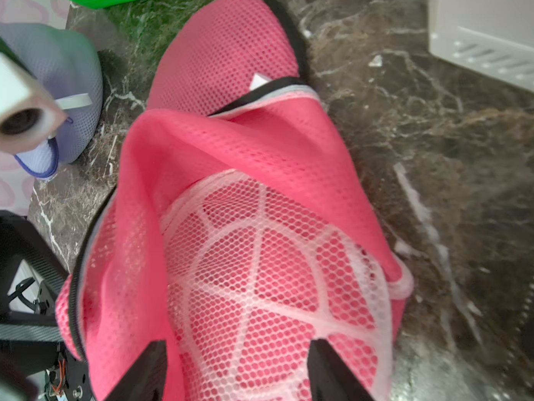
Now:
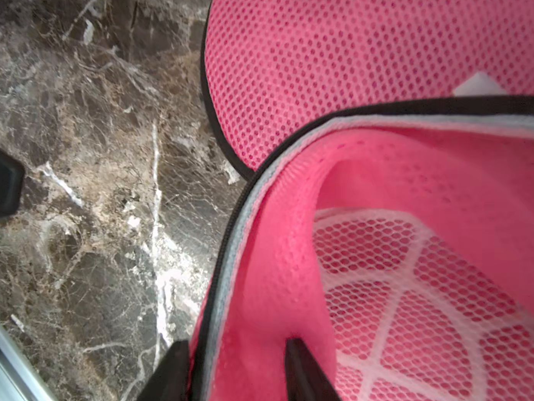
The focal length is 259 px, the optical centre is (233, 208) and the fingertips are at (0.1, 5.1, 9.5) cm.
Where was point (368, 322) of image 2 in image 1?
[246, 261]
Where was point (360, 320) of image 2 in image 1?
[241, 260]
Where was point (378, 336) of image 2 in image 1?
[252, 270]
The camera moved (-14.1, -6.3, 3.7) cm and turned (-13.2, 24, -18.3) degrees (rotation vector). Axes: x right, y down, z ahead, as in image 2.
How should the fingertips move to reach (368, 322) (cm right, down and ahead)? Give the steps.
Match in image 1: (246, 261)
Lens distortion: small
Without the rotation = (246, 261) rotated by (13.2, -24, 18.3) degrees = (126, 186)
Shift in x = 126 - 368 = -242 px
Pixels from centre = 126 - 233 = -107 px
Depth = (focal length * move right - pixels from centre * move ahead) / shift = (259 * (-14.1) - (-107) * 3.7) / (-242) = (-3651.9 - (-395.9)) / (-242) = -3256 / (-242) = 13.5 cm
Right of the camera: about 7.1 cm
Down from the camera: about 5.5 cm
Offset = (right, down, depth) - fingertips = (7.1, 5.5, 13.5) - (0.1, 5.1, 9.5) = (7.0, 0.4, 4.0) cm
Is that point where the fingertips would close? no
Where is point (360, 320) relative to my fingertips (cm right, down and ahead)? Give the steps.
Match in image 1: (241, 260)
Lens distortion: small
Without the rotation = (241, 260) rotated by (13.2, -24, 18.3) degrees = (121, 183)
Shift in x = 121 - 360 = -239 px
Pixels from centre = 121 - 233 = -112 px
Depth = (focal length * move right - pixels from centre * move ahead) / shift = (259 * (-14.1) - (-112) * 3.7) / (-239) = (-3651.9 - (-414.4)) / (-239) = -3237.5 / (-239) = 13.5 cm
Right of the camera: about 6.7 cm
Down from the camera: about 5.5 cm
Offset = (right, down, depth) - fingertips = (6.7, 5.5, 13.5) - (0.1, 5.1, 9.5) = (6.6, 0.4, 4.0) cm
Is that point where the fingertips would close? no
